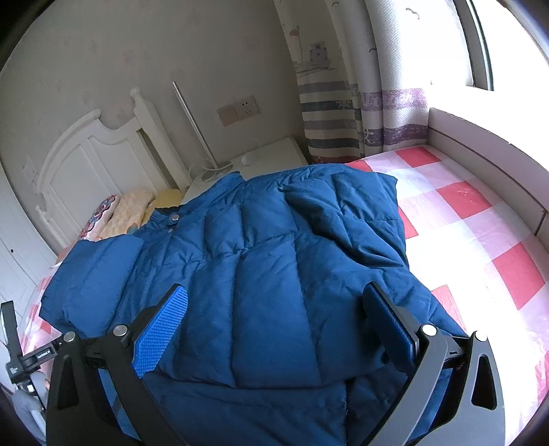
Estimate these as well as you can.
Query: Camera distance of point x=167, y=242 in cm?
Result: 24.0
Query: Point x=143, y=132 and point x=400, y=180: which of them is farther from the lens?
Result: point x=143, y=132
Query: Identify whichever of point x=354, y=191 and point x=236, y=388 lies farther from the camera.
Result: point x=354, y=191
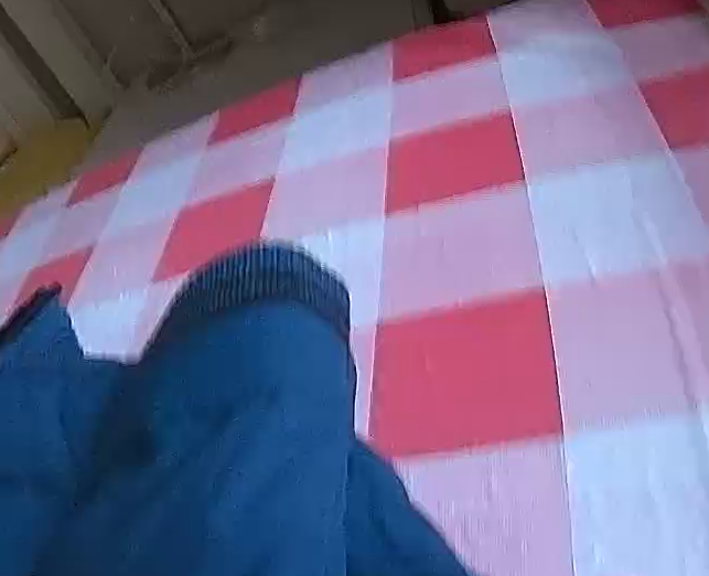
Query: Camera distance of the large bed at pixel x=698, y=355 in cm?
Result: 16.4
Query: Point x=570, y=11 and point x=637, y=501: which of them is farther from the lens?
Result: point x=570, y=11
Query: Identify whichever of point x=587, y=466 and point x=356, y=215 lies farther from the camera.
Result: point x=356, y=215
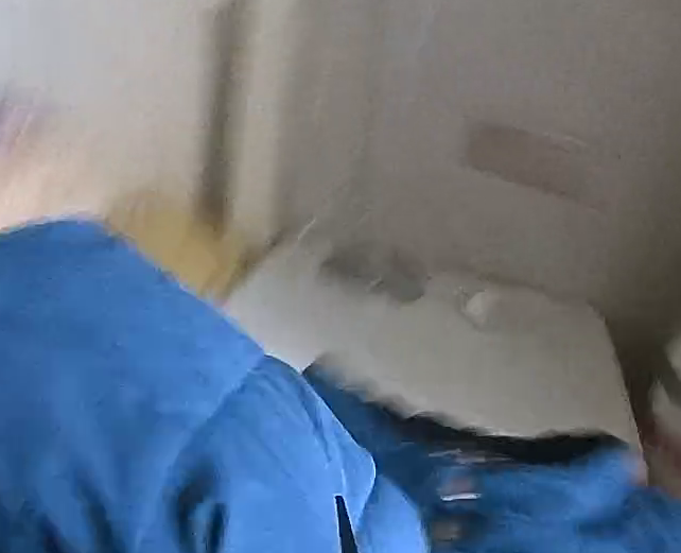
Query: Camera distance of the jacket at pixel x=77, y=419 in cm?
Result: 8.0
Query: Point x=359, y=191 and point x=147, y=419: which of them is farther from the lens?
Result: point x=359, y=191
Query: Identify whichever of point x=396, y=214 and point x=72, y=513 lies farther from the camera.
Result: point x=396, y=214
